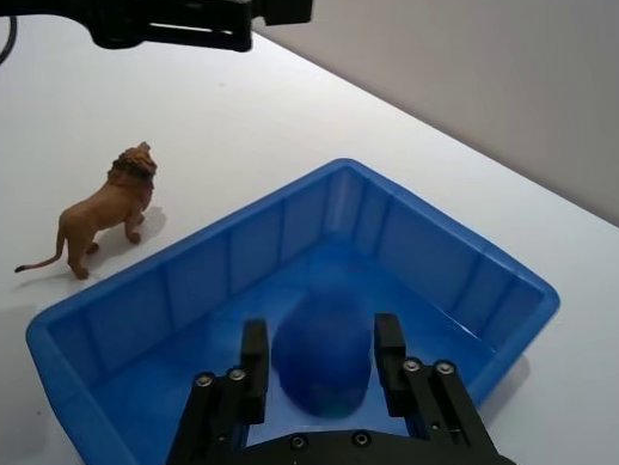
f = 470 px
Question: Say how far the box near column 183, row 249 is from the table near column 71, row 84.
Answer: 36.7 centimetres

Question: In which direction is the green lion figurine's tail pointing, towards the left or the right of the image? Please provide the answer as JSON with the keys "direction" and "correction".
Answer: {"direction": "left", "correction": "The lion figurine is brown, not green."}

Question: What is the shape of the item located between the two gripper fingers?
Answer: The item between the gripper fingers is rounded, roughly like an egg.

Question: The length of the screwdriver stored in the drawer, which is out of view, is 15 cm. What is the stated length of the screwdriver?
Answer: The stated length of the screwdriver is 15 cm.

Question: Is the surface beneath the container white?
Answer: Yes, the surface beneath the container is white.

